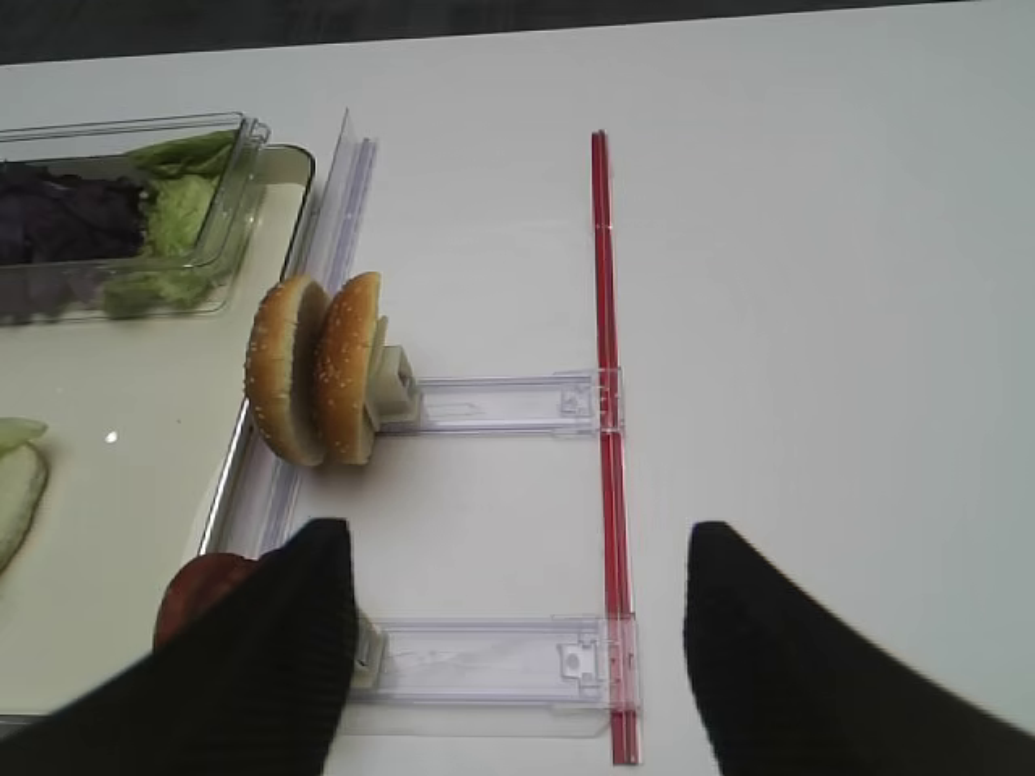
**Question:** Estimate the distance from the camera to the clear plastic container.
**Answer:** 49.6 centimetres

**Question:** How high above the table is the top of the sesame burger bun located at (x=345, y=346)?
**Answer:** 8.4 centimetres

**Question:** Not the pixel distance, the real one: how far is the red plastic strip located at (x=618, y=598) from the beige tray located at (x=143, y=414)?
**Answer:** 27.4 centimetres

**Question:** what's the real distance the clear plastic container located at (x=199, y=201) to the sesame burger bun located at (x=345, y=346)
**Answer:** 21.6 centimetres

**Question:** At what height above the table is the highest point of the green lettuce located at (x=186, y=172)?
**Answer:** 4.7 centimetres

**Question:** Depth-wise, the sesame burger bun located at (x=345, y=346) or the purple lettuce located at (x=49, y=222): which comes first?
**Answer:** the sesame burger bun

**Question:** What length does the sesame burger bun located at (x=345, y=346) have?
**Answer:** 8.4 centimetres

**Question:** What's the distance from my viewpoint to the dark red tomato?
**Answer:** 31.0 centimetres

